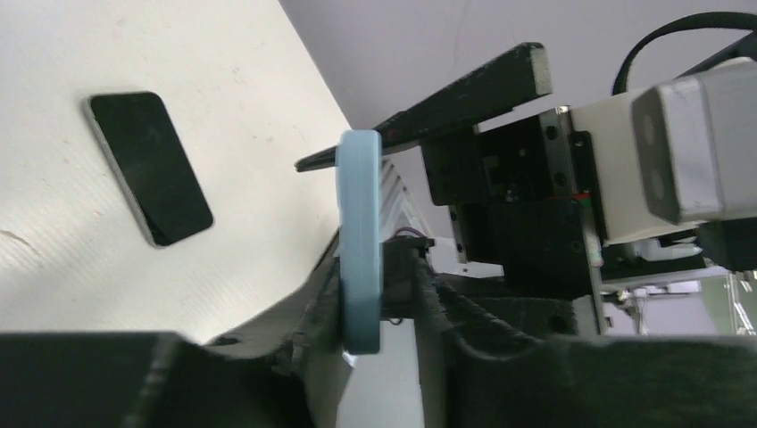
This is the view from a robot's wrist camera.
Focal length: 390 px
the phone physical width ... 0.07m
the phone size along longest axis ... 0.14m
the phone depth estimate ... 0.36m
